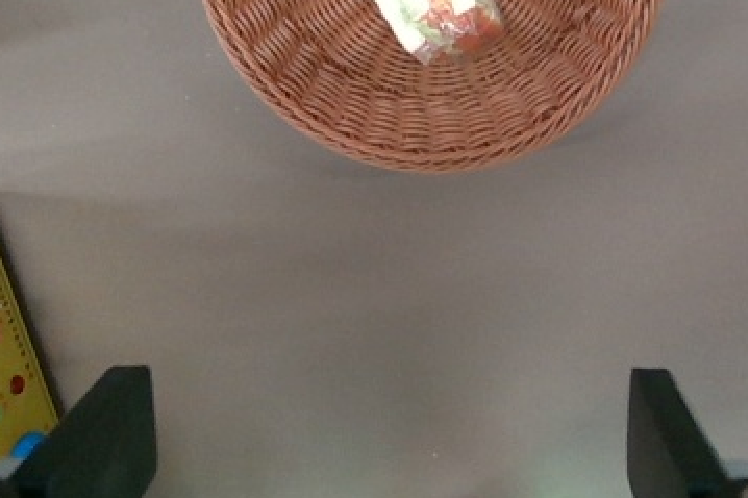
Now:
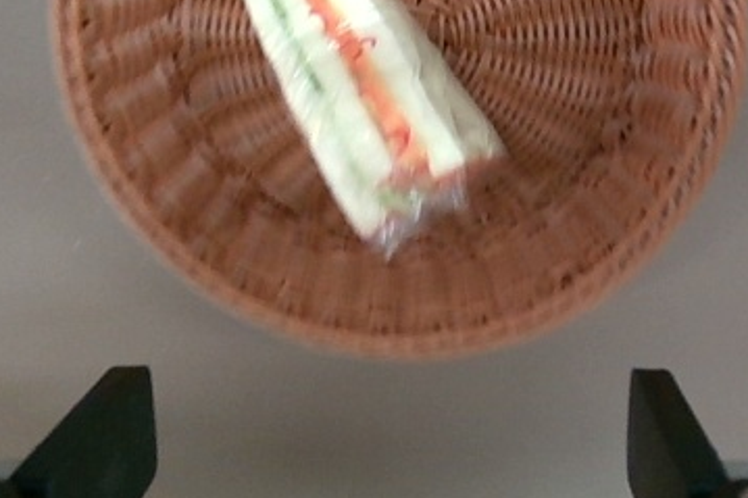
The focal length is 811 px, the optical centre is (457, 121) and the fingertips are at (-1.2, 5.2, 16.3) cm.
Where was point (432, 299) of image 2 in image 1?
[449, 130]
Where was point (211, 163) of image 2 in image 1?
[292, 32]
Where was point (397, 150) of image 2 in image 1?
out of view
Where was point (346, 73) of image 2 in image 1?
out of view
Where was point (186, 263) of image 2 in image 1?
[275, 98]
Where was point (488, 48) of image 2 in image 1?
out of view
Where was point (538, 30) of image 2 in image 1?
out of view
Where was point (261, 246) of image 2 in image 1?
[327, 92]
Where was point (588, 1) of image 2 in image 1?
out of view
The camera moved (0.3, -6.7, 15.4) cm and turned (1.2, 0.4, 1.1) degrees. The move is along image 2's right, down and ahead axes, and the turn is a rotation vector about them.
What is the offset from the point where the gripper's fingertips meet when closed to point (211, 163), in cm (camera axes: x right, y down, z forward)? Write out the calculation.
Same point in image 1: (292, 32)
Lens distortion: small
With the camera's turn undone = (292, 32) rotated by (-1.2, -0.4, -1.1) degrees = (285, 52)
Shift in y = 52 - 163 = -111 px
Pixels from centre = 52 - 121 = -69 px
Depth = (focal length * move down - pixels from centre * move ahead) / shift = (811 * (-6.7) - (-69) * 15.4) / (-111) = (-5433.7 - (-1062.6)) / (-111) = -4371.1 / (-111) = 39.4 cm
Right of the camera = (x - centre x) * depth / focal length = (211 - 457) * 39.4 / 811 = -12.0 cm
Down from the camera = (y - centre y) * depth / focal length = (163 - 121) * 39.4 / 811 = 2.0 cm
Offset = (right, down, depth) - fingertips = (-12.0, 2.0, 39.4) - (-1.2, 5.2, 16.3) = (-10.8, -3.2, 23.1) cm
Between the fingers? no
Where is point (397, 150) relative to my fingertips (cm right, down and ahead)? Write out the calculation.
Same point in image 1: out of view, so can't triangulate
Depth by eye: about 28.2 cm
Right of the camera = (x - centre x) * depth / focal length = (397 - 457) * 28.2 / 811 = -2.1 cm
Down from the camera = (y - centre y) * depth / focal length = (150 - 121) * 28.2 / 811 = 1.0 cm
Offset = (right, down, depth) - fingertips = (-2.1, 1.0, 28.2) - (-1.2, 5.2, 16.3) = (-0.9, -4.2, 11.9) cm
Between the fingers? no
